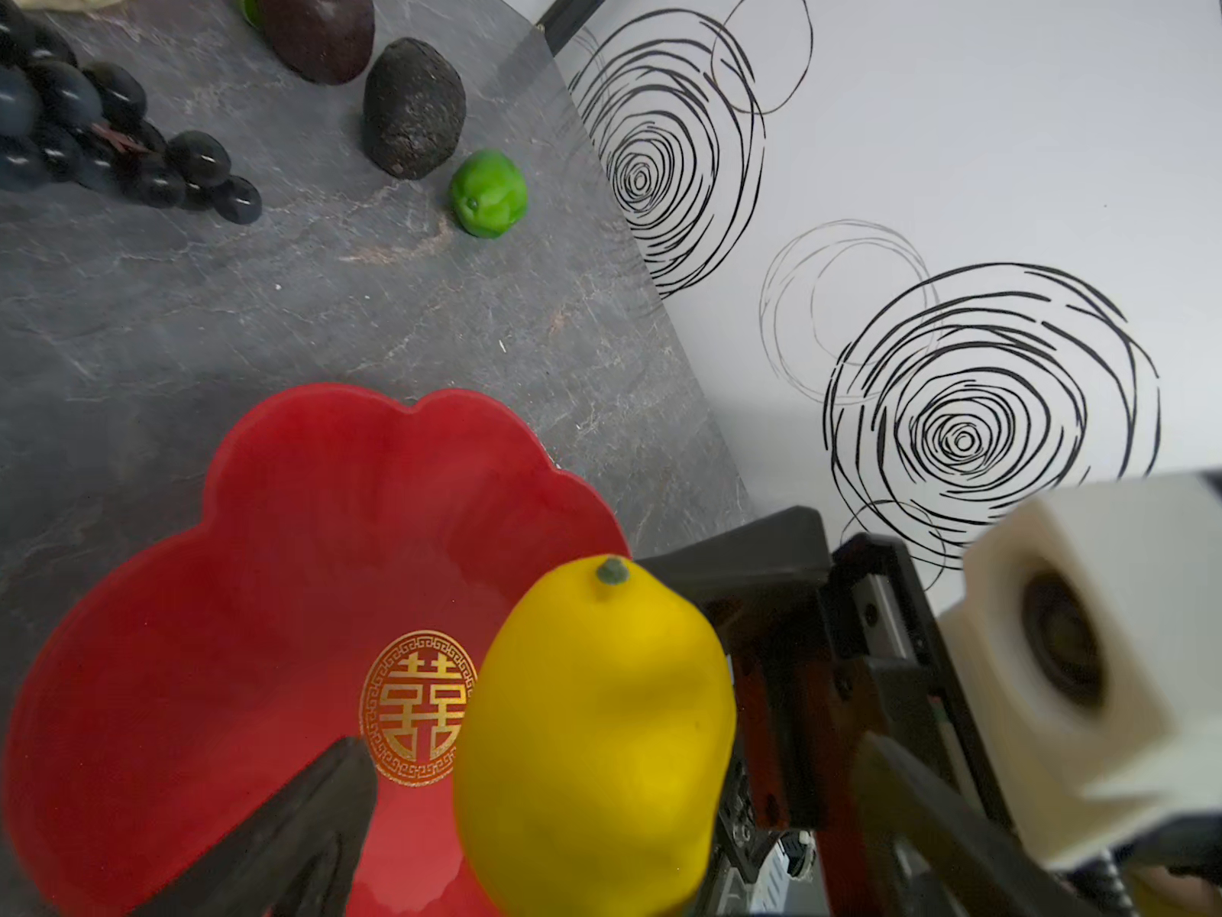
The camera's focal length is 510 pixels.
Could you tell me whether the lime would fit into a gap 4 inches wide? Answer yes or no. Yes
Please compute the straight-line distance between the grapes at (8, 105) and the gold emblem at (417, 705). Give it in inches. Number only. 9.0
